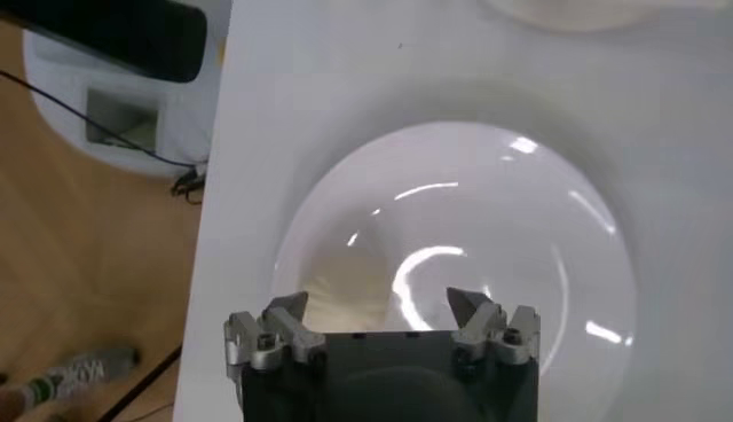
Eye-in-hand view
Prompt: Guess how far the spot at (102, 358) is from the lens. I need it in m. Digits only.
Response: 1.070

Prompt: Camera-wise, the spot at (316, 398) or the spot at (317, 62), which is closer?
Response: spot at (316, 398)

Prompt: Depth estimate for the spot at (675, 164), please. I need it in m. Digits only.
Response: 0.346

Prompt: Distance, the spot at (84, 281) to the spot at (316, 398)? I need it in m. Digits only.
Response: 1.270

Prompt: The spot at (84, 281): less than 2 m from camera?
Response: yes

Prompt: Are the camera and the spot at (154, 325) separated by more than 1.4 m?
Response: no

